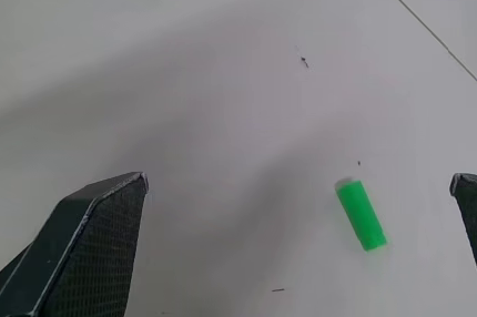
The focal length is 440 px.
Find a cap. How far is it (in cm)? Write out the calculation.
Location: (362, 215)
Opposite edges: (348, 218), (373, 207)
Span in pixels = sqrt((373 - 348)**2 + (218 - 207)**2) = 27 px
True span ~ 1.3 cm
Distance from the camera = focal length * true span / span in pixels = 440 * 1.3 / 27 = 21.2 cm
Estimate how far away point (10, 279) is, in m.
0.061
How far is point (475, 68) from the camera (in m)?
0.295
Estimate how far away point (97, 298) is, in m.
0.072
